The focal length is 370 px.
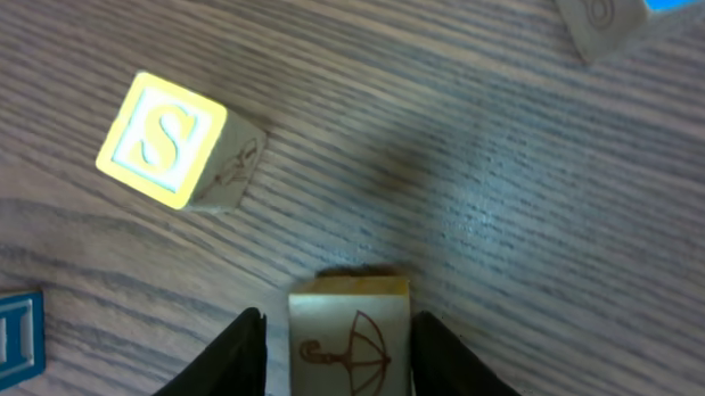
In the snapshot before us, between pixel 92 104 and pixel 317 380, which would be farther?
pixel 92 104

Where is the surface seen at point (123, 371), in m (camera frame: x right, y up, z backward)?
(-0.080, -0.061, -0.127)

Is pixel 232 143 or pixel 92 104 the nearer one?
pixel 232 143

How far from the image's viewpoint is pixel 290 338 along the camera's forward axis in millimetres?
86

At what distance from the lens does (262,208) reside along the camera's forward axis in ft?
0.409

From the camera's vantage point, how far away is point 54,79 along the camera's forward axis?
0.139 meters

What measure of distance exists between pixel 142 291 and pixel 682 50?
19.0 centimetres

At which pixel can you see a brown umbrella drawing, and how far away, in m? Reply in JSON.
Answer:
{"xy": [350, 346], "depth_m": 0.085}

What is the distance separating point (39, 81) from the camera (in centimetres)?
14.0

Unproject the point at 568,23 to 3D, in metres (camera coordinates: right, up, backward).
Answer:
(0.067, 0.054, -0.114)

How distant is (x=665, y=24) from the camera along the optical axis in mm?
96

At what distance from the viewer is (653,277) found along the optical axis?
10.8cm

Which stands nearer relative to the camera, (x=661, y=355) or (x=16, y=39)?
(x=661, y=355)

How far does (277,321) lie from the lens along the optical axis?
0.398ft

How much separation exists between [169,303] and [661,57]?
17.6 cm

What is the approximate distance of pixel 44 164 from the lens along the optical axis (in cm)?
13.7

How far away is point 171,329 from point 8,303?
0.178 ft

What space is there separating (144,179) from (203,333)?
58 mm
